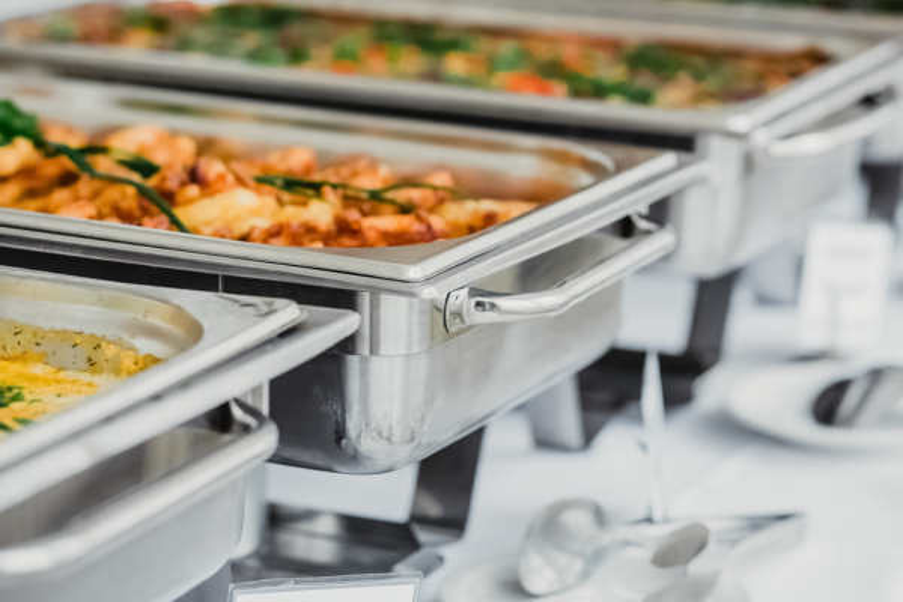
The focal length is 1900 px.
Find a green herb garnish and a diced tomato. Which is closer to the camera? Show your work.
Green herb garnish: at (352, 190), depth ≈ 140.5 cm
Diced tomato: at (533, 85), depth ≈ 174.5 cm
Compare the depths: 140.5 < 174.5
Closer: green herb garnish
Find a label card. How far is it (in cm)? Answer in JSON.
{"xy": [845, 286], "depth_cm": 172.7}
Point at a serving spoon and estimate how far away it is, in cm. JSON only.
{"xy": [674, 545], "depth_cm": 129.4}
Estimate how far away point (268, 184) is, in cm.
140.8
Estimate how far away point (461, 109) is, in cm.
162.8
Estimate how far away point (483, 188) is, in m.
1.495
